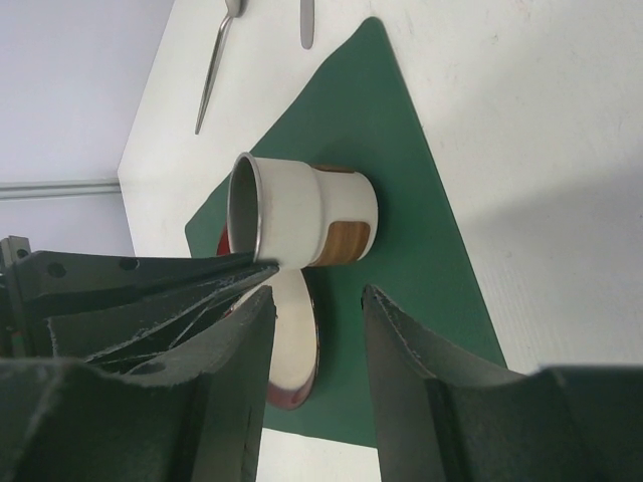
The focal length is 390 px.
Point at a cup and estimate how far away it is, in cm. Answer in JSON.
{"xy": [299, 215], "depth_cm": 22.9}
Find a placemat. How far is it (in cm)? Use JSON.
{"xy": [354, 119], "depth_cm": 28.3}
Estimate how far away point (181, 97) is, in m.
0.545
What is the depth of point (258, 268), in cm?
23.3
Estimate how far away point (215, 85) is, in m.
0.455
